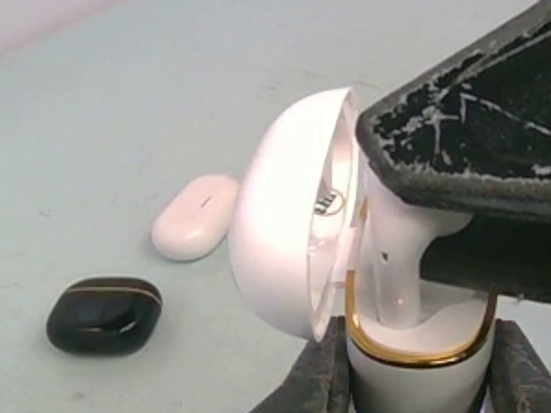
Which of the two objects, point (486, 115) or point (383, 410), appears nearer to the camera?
point (486, 115)

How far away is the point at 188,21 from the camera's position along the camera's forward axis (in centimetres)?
75.0

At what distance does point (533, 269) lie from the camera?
0.337 ft

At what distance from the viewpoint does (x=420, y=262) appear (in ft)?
0.357

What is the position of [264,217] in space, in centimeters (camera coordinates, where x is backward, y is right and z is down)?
(-11.2, -0.1, 0.2)

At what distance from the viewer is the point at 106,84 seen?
2.211 feet

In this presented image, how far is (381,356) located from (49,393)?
335 millimetres

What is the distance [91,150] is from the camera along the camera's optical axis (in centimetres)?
59.2

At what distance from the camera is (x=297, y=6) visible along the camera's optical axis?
742 mm

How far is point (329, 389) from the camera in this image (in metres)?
0.107

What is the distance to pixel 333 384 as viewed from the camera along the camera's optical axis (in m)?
0.109

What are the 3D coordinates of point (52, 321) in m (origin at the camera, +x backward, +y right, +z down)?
(-0.425, -0.107, 0.058)

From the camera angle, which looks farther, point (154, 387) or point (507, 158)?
point (154, 387)

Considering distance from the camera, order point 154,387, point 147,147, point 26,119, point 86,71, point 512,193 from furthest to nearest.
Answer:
point 86,71, point 26,119, point 147,147, point 154,387, point 512,193

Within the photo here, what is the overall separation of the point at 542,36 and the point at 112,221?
1.454 ft

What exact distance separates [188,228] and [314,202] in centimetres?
35.6

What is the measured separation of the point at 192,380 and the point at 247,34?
1.268 feet

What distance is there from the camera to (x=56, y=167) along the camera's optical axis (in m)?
0.582

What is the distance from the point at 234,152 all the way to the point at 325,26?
19.7 centimetres

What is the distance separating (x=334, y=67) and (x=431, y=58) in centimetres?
7.6

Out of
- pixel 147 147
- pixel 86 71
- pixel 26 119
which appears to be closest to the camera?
pixel 147 147

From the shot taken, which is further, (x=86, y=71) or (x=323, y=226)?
(x=86, y=71)

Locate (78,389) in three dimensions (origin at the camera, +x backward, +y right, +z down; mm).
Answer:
(-411, -92, 90)
